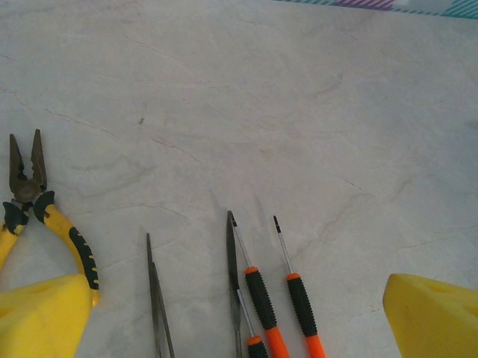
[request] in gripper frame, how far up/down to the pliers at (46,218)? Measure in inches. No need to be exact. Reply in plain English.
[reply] The gripper's vertical error to the pliers at (46,218), expressed in its own frame, is 2 in down.
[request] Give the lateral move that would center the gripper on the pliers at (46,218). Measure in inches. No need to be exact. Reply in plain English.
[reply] The left-right offset of the pliers at (46,218) with respect to the end effector is 6 in left.
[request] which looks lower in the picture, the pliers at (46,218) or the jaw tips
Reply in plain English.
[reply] In the picture, the jaw tips appear lower than the pliers at (46,218).
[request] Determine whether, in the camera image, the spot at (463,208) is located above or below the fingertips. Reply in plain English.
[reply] In the camera image, the spot at (463,208) is above the fingertips.
